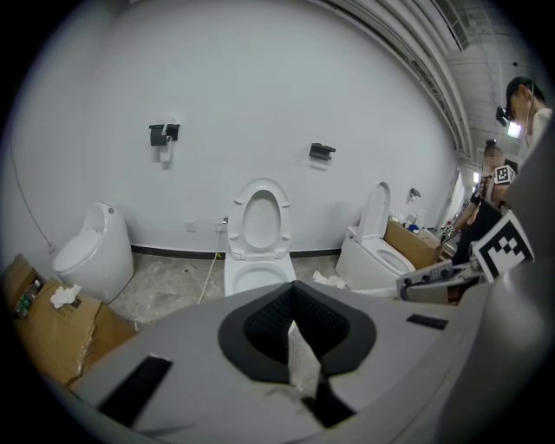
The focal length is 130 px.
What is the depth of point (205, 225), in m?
0.966
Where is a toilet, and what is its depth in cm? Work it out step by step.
Location: (257, 261)
Edges: (227, 238), (291, 233)
Size in pixels = sqrt((291 - 227)^2 + (238 - 233)^2) = 64 px
Physical size: about 35.5 cm
Depth = focal length * physical size / size in pixels = 130 * 35.5 / 64 = 72.1 cm
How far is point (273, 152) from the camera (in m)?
0.868
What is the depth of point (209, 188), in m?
0.858
